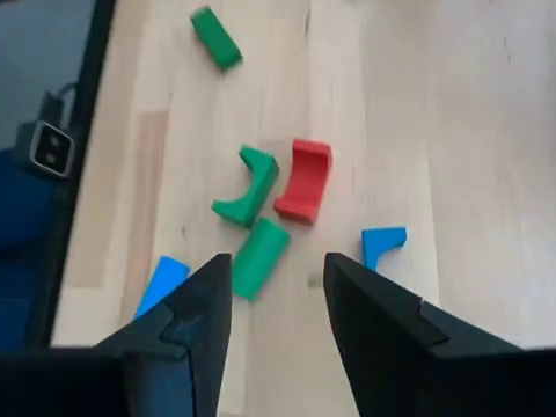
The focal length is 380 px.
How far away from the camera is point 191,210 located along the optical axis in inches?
13.15

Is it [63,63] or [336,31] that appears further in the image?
[63,63]

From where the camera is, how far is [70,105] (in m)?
0.39

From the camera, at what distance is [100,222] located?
35.1cm

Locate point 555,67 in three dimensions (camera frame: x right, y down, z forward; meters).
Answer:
(0.210, -0.107, 0.303)

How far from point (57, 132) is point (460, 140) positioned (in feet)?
1.18

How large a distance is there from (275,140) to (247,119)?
3.6 centimetres

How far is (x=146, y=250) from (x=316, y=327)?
16.3 centimetres

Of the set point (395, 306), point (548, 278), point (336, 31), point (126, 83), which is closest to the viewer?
point (395, 306)

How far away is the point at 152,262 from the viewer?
12.93 inches

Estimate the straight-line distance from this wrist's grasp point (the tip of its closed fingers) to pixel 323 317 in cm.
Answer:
19.1

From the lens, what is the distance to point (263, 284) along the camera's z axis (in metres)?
0.29

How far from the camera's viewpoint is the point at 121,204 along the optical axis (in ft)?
1.15

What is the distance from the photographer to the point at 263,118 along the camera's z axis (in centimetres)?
34.4

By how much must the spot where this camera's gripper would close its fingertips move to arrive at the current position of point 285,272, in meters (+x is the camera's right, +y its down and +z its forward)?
(0.004, 0.033, 0.192)

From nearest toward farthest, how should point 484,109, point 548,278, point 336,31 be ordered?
point 548,278 < point 484,109 < point 336,31

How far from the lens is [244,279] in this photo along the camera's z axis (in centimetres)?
27.9

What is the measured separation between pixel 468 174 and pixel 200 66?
0.26 metres

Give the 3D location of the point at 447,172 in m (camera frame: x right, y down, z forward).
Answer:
(0.128, -0.028, 0.298)

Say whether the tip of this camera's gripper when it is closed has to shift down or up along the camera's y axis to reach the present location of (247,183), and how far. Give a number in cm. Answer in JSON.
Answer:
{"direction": "up", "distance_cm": 4.0}

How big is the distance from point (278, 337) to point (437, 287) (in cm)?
12.1

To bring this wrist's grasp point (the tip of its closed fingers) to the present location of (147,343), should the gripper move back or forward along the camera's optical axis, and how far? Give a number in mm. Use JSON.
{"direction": "back", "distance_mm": 53}

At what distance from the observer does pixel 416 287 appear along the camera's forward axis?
280 mm

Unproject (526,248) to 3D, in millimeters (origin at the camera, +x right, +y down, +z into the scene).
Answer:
(170, 28, 273)

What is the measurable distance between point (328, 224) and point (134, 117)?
22.7 cm

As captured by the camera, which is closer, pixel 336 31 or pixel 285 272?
pixel 285 272

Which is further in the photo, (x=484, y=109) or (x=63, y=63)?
(x=63, y=63)
